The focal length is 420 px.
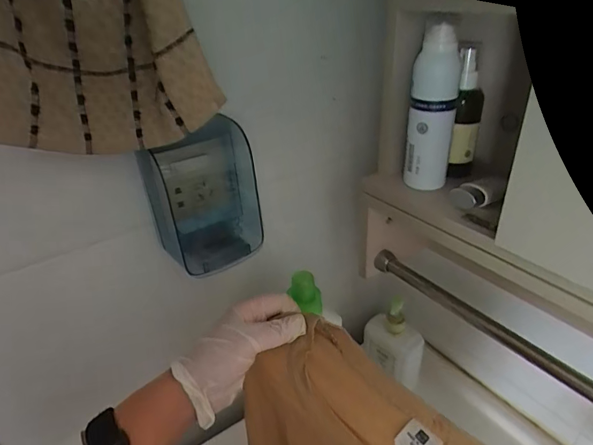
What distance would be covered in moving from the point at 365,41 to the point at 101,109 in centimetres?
34.4

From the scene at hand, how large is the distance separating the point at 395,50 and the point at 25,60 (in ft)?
1.122

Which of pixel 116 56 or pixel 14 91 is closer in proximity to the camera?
pixel 14 91

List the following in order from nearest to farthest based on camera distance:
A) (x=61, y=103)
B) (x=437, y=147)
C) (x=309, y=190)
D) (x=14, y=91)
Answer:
(x=14, y=91)
(x=61, y=103)
(x=437, y=147)
(x=309, y=190)

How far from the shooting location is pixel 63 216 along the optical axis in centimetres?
39.8

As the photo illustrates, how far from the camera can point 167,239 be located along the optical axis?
1.609 feet

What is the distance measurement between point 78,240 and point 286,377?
25.2 centimetres

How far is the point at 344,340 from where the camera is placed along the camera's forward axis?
34.5cm

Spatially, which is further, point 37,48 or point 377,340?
point 377,340

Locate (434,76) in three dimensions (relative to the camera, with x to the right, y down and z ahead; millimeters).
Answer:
(136, -144, 415)

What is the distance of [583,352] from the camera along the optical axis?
50.8 centimetres

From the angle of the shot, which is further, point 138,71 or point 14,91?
point 138,71

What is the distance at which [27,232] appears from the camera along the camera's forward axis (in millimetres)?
392

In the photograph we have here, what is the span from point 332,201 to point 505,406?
41.2cm

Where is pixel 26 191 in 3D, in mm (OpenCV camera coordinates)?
(-229, -27, 357)

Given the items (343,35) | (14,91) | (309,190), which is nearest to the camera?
(14,91)

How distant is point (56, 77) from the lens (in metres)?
0.329

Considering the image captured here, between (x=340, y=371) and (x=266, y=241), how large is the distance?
0.356 metres

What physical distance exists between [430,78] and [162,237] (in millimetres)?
336

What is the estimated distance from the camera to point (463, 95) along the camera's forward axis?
0.449 m

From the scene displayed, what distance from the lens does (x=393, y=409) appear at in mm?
308

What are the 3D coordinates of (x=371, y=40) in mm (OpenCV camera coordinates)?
(97, -235, 544)

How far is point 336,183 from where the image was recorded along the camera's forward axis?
65.6 centimetres
